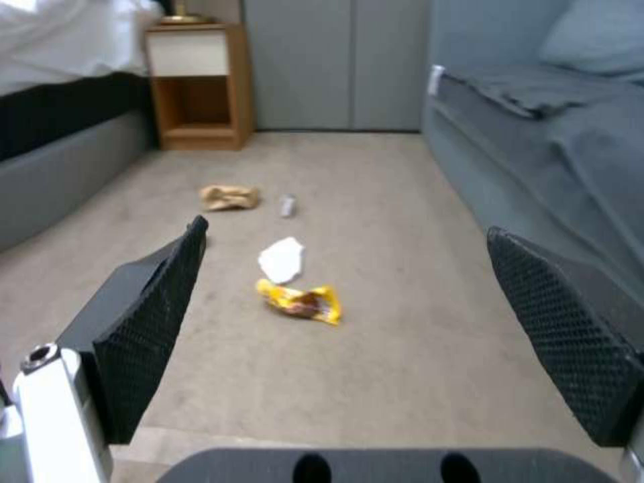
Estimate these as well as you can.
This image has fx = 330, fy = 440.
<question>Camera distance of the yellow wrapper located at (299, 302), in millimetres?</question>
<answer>702 millimetres</answer>
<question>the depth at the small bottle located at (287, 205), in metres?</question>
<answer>1.06 metres</answer>
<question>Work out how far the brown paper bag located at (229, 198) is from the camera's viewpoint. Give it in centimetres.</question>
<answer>109 centimetres</answer>
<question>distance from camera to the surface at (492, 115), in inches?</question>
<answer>32 inches</answer>
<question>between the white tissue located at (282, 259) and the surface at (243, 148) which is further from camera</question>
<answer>The surface at (243, 148)</answer>
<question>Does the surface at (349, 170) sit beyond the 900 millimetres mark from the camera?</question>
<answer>Yes</answer>
